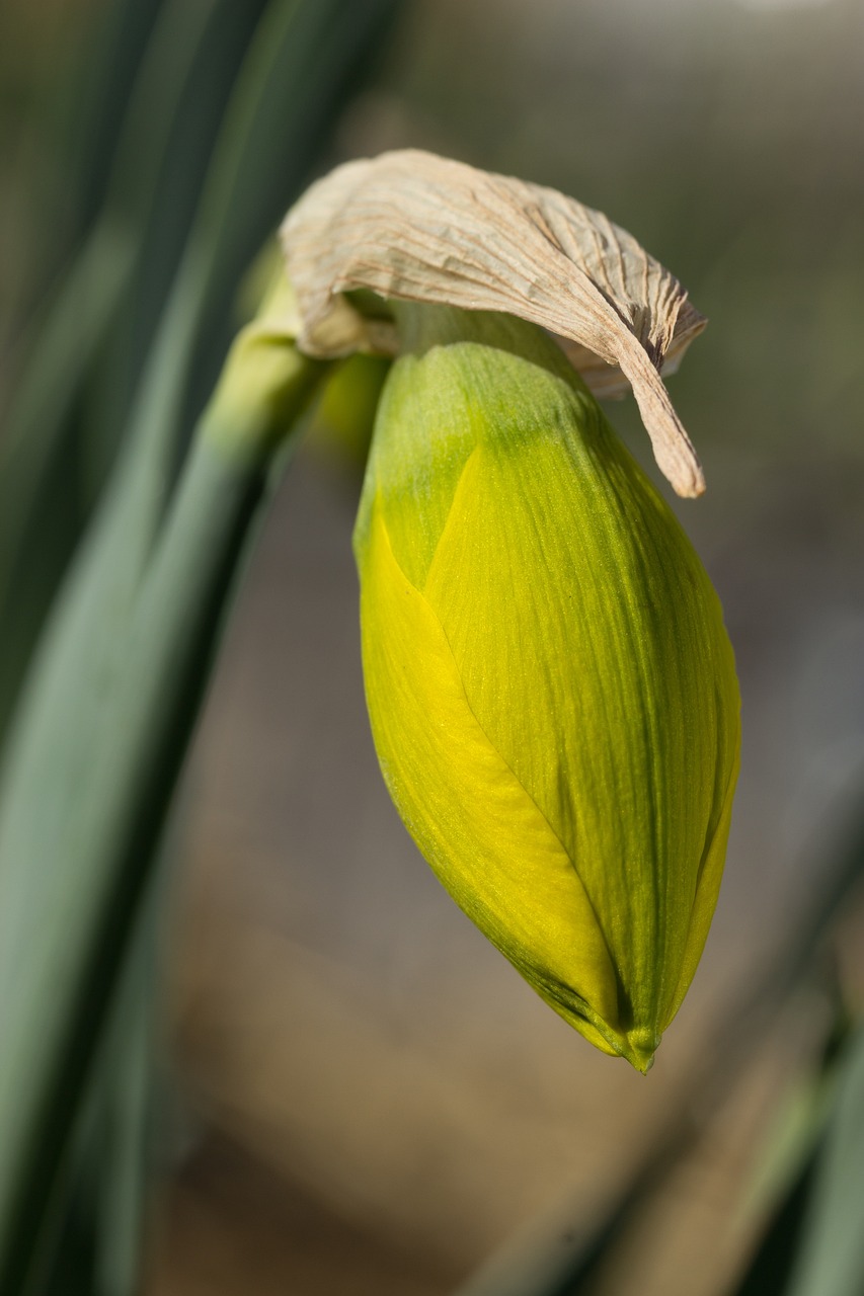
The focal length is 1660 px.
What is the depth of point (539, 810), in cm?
8.7
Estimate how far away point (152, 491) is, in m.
0.126
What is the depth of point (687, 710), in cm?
8.9
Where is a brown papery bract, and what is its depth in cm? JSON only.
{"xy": [492, 269], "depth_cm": 9.5}
